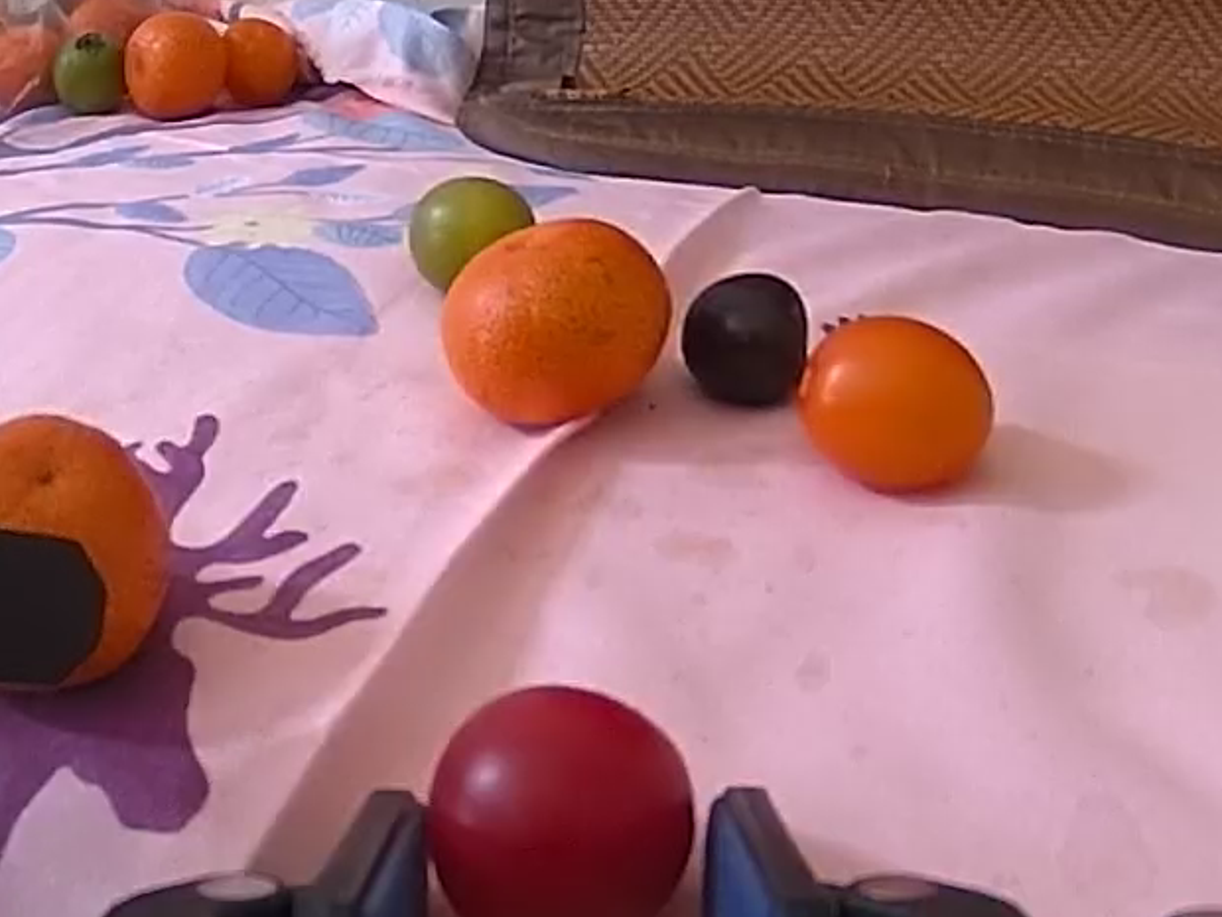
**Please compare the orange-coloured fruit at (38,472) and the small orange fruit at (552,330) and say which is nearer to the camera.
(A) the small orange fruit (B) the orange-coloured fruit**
(B)

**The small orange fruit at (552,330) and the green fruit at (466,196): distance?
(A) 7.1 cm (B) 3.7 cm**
(A)

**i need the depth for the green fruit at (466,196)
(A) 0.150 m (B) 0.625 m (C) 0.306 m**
(C)

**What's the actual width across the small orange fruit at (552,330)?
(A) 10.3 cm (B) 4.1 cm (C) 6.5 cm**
(B)

